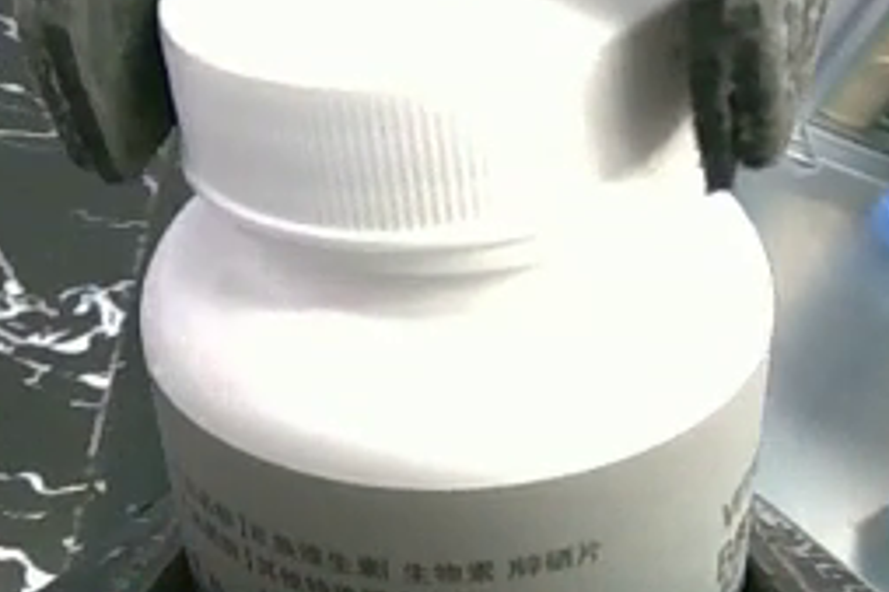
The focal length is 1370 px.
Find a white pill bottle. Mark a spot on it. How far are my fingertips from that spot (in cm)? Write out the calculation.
Where the fingertips would meet: at (466, 526), depth ≈ 14.9 cm
White pill bottle: at (460, 317), depth ≈ 9.5 cm
Forward = object depth - fingertip depth = 9.5 - 14.9 = -5.4 cm
Right of the fingertips ≈ 0.0 cm
Down from the fingertips ≈ -2.2 cm
Straight-line distance = sqrt(forward^2 + right^2 + down^2) = sqrt((-5.4)^2 + 0.0^2 + (-2.2)^2) = 5.8 cm
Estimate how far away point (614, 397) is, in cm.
9.8
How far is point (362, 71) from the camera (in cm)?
8.7
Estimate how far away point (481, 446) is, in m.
0.095
